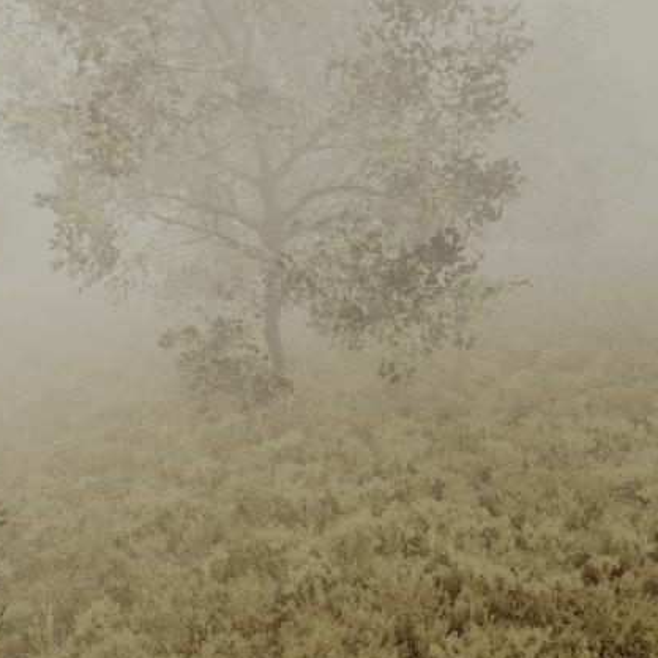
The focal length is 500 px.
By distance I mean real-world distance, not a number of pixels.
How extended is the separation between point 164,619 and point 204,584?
80 cm

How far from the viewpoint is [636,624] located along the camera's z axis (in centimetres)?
478

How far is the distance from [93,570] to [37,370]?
12.5 m

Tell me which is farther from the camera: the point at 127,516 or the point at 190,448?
the point at 190,448

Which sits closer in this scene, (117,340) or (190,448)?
(190,448)

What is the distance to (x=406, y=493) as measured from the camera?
7856 millimetres

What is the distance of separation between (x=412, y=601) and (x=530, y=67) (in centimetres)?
2852

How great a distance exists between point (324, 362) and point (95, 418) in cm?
631

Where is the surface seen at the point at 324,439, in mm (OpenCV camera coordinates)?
(-77, 2224, 9978)

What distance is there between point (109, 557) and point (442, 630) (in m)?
4.36

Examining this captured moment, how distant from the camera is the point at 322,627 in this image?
4.77 metres

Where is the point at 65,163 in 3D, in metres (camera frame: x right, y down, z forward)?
(-6.26, -3.91, 12.62)

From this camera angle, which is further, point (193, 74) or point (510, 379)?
point (510, 379)

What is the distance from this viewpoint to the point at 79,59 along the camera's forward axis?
23.3 feet

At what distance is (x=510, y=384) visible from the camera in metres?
11.2

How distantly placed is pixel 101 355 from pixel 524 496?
15.0m

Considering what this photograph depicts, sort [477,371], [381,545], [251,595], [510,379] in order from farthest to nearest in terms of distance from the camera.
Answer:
[477,371], [510,379], [381,545], [251,595]

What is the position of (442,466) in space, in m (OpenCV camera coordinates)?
(1.89, 2.29, 8.17)

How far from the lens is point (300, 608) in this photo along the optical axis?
5.99 m

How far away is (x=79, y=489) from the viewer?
29.4 feet

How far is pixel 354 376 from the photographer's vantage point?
1268cm

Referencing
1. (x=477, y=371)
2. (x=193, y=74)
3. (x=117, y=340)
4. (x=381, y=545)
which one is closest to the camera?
(x=381, y=545)

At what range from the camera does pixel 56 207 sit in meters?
8.51
